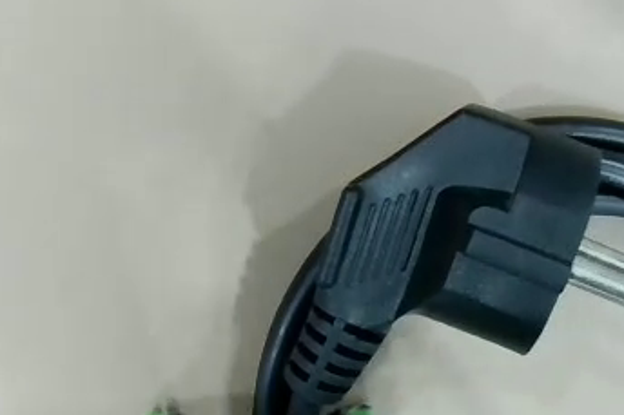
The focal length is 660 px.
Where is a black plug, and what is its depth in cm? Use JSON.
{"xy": [461, 232], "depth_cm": 9.6}
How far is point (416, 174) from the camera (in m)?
0.097
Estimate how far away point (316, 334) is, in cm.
11.8
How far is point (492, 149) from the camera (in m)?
0.092
